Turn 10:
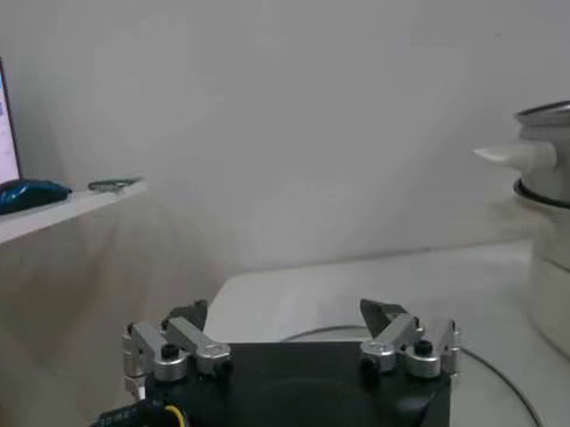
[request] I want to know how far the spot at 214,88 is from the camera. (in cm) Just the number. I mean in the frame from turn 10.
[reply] 66.5
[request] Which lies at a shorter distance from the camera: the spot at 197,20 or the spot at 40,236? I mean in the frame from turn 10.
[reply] spot at 197,20
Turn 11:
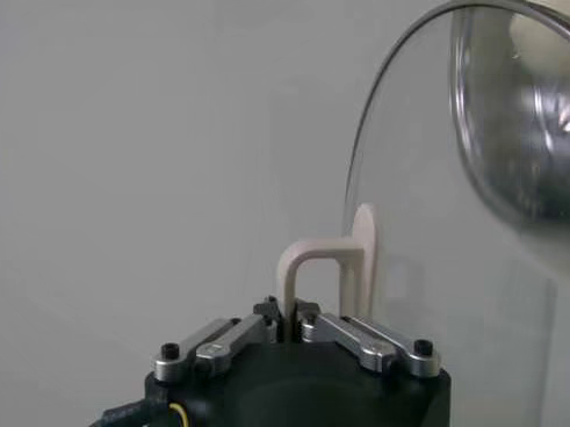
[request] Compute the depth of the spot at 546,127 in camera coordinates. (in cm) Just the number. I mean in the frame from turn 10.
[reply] 32.1
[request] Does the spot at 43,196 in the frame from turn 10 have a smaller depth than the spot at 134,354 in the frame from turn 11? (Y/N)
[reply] Y
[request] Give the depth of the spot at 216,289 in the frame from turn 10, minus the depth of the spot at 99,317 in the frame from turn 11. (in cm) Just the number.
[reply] 12.3
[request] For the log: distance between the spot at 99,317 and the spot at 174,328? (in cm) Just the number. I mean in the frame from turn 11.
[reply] 13.3
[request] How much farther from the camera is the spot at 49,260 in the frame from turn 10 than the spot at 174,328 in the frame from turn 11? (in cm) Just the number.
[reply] 17.0
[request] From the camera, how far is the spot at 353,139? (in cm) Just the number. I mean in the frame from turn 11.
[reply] 54.5
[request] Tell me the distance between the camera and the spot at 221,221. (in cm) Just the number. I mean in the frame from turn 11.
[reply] 58.0
